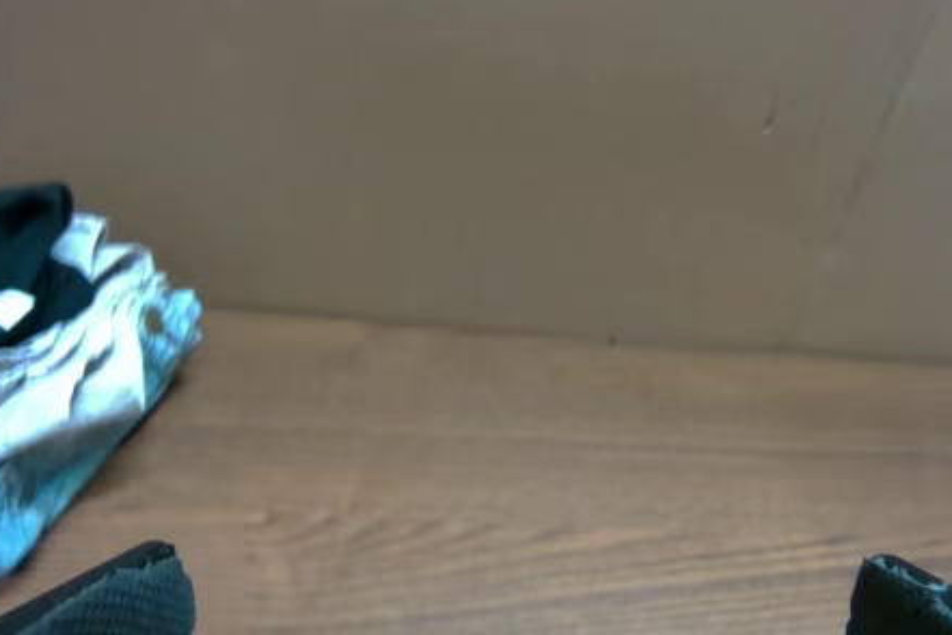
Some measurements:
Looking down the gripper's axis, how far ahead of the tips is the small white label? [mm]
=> About 276 mm, forward only.
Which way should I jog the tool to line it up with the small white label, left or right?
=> Left.
